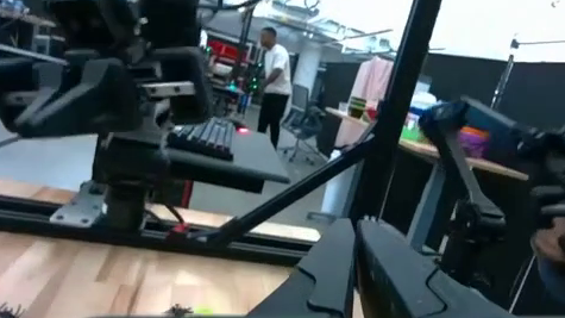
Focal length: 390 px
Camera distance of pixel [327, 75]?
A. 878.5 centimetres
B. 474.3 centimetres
B. 474.3 centimetres
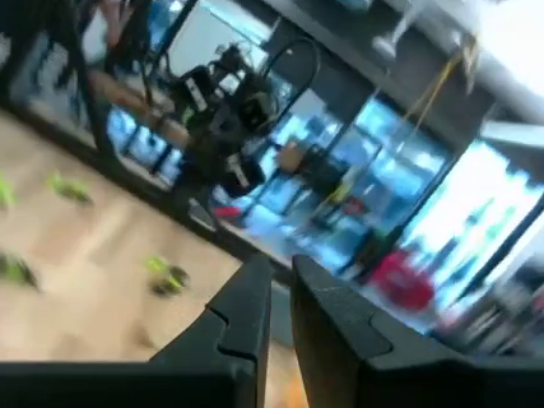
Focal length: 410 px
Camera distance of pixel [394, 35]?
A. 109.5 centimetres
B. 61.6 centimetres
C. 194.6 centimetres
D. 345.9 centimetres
D. 345.9 centimetres
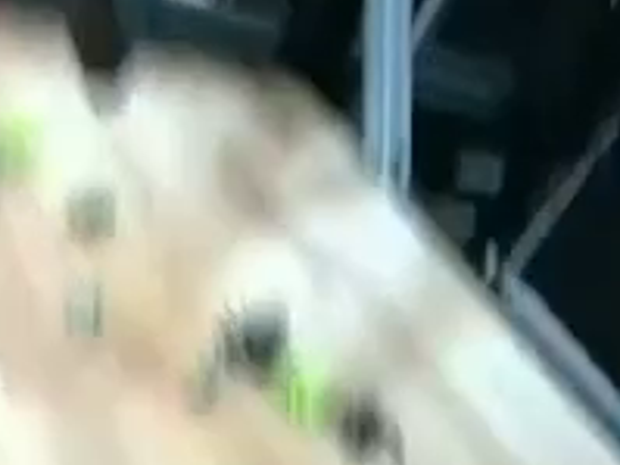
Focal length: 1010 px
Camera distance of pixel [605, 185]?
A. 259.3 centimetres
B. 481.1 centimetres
A. 259.3 centimetres
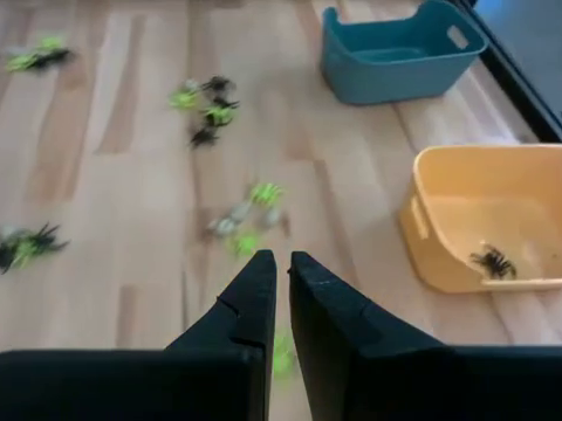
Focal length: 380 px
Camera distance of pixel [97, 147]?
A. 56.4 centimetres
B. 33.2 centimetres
B. 33.2 centimetres
